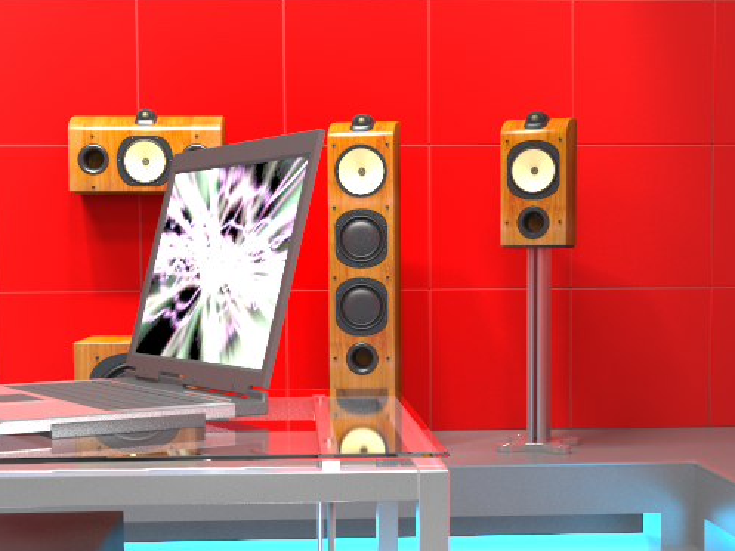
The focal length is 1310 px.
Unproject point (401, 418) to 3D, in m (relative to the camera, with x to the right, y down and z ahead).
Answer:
(0.03, 0.14, 1.28)

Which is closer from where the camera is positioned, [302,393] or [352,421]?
[352,421]

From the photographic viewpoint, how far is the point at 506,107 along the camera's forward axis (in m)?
4.59

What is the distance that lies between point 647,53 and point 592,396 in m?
1.21

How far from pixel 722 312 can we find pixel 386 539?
10.9ft

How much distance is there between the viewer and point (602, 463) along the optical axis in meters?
3.82

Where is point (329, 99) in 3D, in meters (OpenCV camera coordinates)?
(-0.13, -0.60, 4.56)

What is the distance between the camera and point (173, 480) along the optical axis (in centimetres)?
104

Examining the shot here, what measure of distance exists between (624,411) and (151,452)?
3.74 meters

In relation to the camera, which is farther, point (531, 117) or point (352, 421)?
point (531, 117)

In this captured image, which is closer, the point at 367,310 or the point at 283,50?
the point at 367,310

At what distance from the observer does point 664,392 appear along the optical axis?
15.2 ft

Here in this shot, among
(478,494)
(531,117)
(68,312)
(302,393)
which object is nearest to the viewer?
(302,393)

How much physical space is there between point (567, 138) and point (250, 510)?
4.84 feet

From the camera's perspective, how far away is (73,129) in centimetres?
428

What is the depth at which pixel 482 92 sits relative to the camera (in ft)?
15.1

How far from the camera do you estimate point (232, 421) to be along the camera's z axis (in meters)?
1.27

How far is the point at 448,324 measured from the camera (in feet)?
15.1

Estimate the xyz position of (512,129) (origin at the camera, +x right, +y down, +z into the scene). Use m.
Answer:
(0.45, -0.45, 4.08)

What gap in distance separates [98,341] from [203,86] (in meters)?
1.06

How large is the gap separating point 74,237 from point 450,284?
1.31m

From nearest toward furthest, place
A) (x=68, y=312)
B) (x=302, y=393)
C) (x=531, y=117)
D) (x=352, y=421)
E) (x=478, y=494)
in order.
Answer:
(x=352, y=421) → (x=302, y=393) → (x=478, y=494) → (x=531, y=117) → (x=68, y=312)

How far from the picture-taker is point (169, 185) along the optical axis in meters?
1.57
